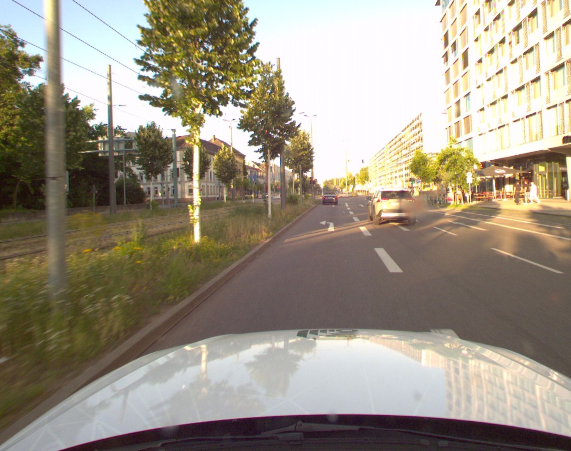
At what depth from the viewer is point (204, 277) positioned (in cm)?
645

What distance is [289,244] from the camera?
1099 cm

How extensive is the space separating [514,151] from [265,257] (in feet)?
110

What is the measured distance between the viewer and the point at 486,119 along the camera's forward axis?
127ft

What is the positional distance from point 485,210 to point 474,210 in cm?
82

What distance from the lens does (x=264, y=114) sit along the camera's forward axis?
1835 cm

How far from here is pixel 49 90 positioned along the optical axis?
163 inches

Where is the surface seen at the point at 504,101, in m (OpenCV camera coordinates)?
(22.22, -12.32, 34.91)

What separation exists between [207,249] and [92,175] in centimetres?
4201

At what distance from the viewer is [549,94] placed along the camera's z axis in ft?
88.1

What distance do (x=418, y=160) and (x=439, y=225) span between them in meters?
31.4

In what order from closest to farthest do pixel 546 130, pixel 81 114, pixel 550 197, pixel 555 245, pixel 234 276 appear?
pixel 234 276 < pixel 555 245 < pixel 81 114 < pixel 546 130 < pixel 550 197

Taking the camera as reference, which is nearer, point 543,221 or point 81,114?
point 543,221

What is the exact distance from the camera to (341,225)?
1676 centimetres

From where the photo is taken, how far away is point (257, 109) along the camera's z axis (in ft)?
57.6

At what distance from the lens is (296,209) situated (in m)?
25.6

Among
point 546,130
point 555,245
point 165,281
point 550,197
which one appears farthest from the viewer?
point 550,197

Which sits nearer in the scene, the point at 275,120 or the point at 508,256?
the point at 508,256

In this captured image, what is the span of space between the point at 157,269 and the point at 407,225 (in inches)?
474

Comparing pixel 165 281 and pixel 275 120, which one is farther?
pixel 275 120

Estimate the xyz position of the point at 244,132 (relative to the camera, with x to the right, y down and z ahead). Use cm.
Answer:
(-201, -464, 1876)

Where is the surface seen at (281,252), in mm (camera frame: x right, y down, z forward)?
(-54, 638, 9572)

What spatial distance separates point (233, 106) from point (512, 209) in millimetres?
21699
